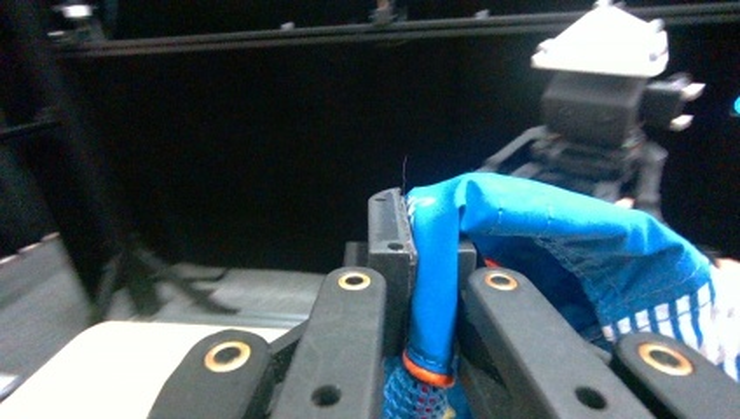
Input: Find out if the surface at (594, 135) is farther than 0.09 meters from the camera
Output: yes
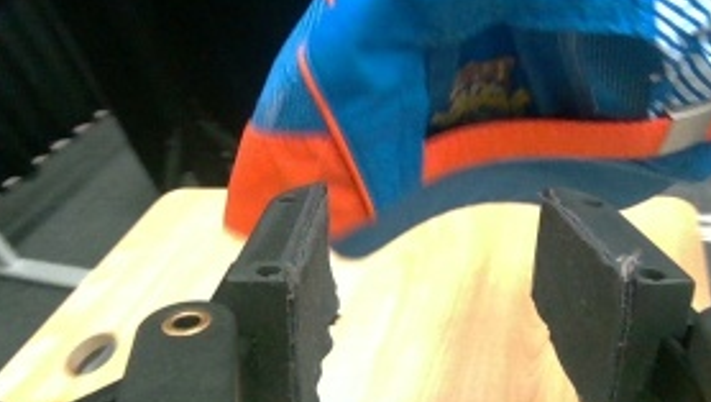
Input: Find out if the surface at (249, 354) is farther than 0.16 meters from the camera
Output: no
